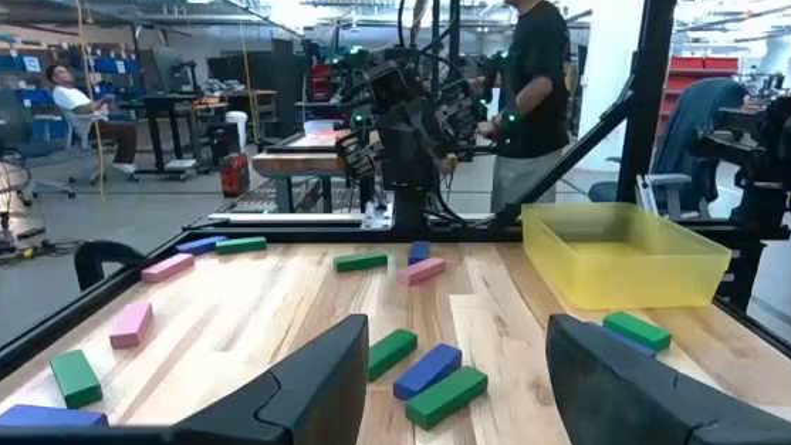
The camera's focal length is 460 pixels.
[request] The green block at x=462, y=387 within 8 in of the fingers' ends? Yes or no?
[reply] No
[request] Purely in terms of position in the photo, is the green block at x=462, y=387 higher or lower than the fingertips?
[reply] Lower
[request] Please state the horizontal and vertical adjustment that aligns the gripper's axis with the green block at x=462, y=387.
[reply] Right by 0.9 in and down by 6.8 in
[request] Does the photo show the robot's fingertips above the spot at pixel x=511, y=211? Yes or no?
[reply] No
